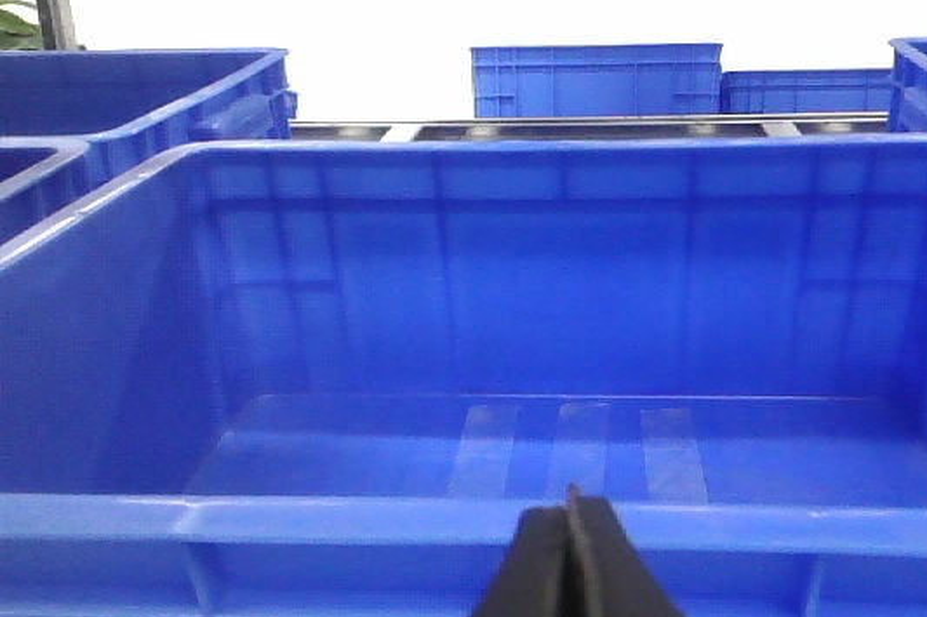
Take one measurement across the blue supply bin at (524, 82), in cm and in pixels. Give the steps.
Real size ≈ 42.1 cm
Edge pixels: (474, 83), (719, 78)
Size in pixels = √((719 - 474)² + (83 - 78)²) = 245 px
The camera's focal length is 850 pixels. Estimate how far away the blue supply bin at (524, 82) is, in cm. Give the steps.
Depth = focal length · real size / size in pixels = 850 · 42.1 / 245 = 146.1 cm
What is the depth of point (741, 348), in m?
0.51
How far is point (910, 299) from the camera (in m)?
0.49
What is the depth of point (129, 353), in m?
0.41
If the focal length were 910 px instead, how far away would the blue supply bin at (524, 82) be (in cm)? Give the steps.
Depth = focal length · real size / size in pixels = 910 · 42.1 / 245 = 156.4 cm
